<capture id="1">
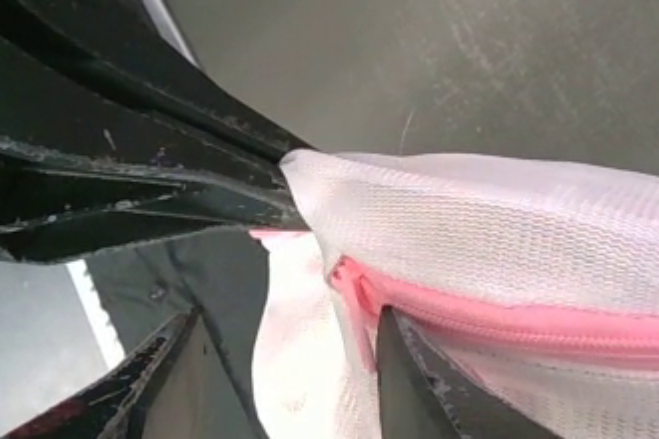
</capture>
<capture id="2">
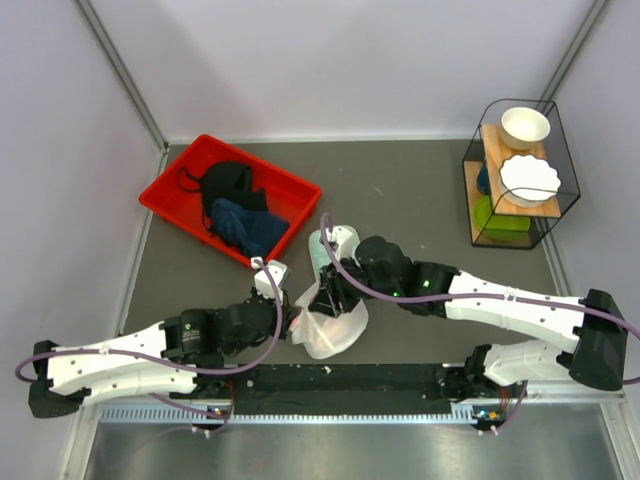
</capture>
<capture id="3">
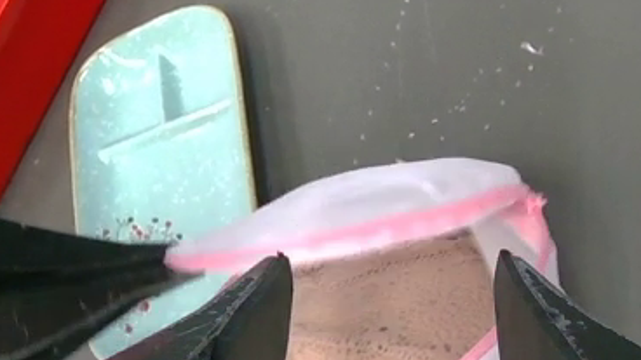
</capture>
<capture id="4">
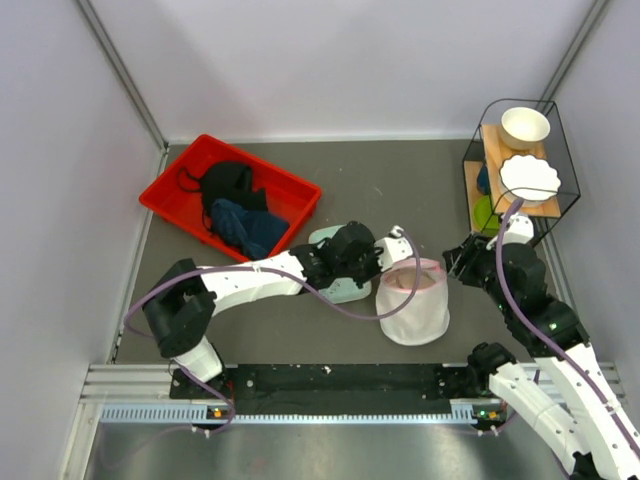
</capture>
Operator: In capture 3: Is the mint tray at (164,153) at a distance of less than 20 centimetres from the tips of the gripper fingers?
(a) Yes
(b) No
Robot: (b) No
